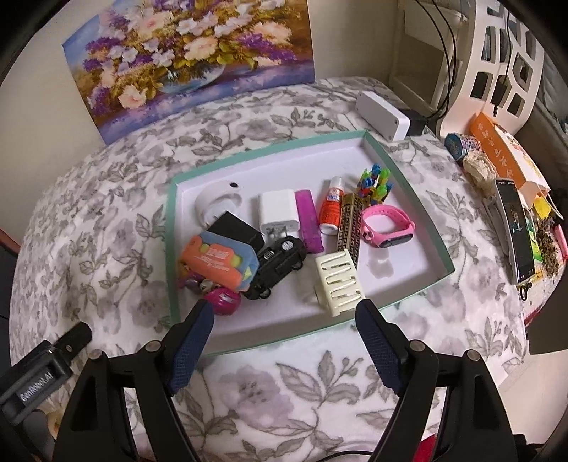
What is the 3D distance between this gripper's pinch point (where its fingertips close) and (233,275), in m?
0.058

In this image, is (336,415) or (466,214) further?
(466,214)

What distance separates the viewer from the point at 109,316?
0.217 meters

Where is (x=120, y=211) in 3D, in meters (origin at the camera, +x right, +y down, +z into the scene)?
(-0.277, -0.056, 0.295)

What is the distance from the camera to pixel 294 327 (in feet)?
0.652

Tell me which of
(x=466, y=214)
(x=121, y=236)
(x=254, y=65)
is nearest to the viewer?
(x=466, y=214)

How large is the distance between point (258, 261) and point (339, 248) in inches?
3.13

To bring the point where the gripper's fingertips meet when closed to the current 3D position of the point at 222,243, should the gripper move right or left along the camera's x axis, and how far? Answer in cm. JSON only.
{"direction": "left", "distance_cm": 5.5}

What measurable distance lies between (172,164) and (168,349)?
333mm

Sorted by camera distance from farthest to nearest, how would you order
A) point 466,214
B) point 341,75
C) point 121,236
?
1. point 341,75
2. point 121,236
3. point 466,214

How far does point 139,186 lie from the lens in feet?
1.021

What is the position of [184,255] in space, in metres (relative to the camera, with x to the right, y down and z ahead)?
(-0.091, 0.010, 0.187)

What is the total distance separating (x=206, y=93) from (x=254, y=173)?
30.7 cm

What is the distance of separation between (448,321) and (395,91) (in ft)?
1.962

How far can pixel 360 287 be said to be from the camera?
0.165 metres

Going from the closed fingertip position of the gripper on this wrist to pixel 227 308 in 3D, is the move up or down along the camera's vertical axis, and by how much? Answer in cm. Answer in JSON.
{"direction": "down", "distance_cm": 2.1}

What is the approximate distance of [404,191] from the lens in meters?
0.236

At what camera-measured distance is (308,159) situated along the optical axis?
0.290 meters

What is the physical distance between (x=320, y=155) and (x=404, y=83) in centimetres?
46.0

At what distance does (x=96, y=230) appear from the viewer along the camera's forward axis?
0.941ft

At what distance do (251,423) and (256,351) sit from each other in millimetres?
79

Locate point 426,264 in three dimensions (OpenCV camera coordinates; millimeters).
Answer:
(164, 24, 209)

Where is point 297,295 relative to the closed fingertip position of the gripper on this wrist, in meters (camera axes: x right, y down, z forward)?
(0.013, 0.014, 0.083)

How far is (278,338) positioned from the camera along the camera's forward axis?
0.195m

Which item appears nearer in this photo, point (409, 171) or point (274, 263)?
point (274, 263)

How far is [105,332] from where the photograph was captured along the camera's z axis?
20.7cm

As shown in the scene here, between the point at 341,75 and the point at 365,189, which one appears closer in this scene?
the point at 365,189
